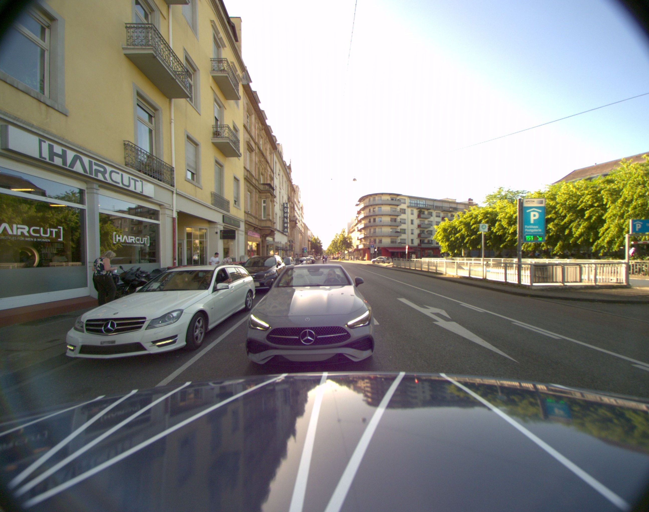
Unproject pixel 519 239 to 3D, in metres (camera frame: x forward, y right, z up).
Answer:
(10.27, 8.73, 0.84)

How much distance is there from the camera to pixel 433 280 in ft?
50.5

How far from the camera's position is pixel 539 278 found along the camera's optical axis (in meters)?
9.48

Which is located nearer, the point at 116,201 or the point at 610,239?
the point at 116,201

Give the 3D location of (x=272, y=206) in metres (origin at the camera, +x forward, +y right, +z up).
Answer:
(25.51, -6.02, 5.84)

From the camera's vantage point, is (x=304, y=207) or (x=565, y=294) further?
(x=304, y=207)

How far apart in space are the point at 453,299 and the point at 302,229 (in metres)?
63.5

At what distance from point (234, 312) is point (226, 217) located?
1175cm

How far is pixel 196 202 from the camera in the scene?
38.6ft

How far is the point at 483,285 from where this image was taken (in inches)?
465

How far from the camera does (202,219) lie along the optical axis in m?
12.6

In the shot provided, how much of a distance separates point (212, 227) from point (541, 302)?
16400 mm

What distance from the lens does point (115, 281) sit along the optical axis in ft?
21.1

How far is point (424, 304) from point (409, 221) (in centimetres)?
6123

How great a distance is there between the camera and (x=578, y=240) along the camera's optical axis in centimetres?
1805

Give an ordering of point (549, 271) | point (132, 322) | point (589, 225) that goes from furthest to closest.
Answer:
point (589, 225)
point (549, 271)
point (132, 322)

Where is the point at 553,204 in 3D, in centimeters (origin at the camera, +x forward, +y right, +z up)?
(1904, 1905, 451)

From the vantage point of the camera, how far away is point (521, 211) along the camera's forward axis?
10221 millimetres

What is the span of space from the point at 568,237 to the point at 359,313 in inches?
976

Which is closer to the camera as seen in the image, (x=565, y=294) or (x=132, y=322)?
(x=132, y=322)

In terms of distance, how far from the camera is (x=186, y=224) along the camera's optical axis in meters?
13.4

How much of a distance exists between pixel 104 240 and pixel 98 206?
116ft

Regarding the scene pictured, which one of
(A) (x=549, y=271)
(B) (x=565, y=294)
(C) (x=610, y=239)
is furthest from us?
(C) (x=610, y=239)
